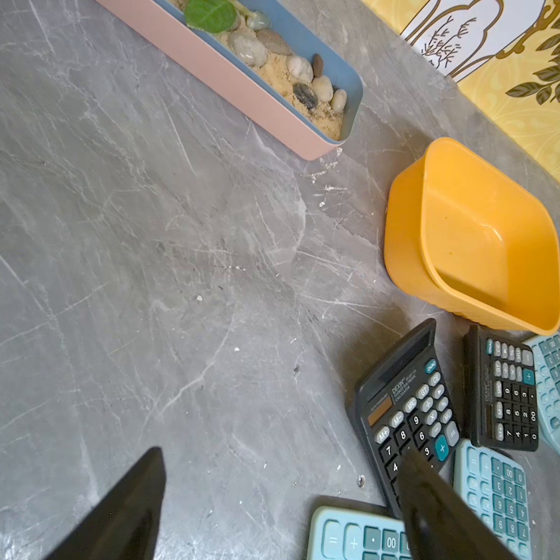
Prompt: To open up space between the gripper and the yellow storage box at 413,241, which way should the gripper move sideways?
Response: left

Prompt: Compared with the clustered calculators at 408,403, which side is the planter tray at 262,100 on in the image, left or right?
Response: left

Prompt: To bring the yellow storage box at 413,241 over to the planter tray at 262,100, does the robot need to move it down or up in the image?
Response: up

Prompt: If the robot picked up the clustered calculators at 408,403 and carried it over to the planter tray at 262,100, would it move up or down in the image?
Response: up

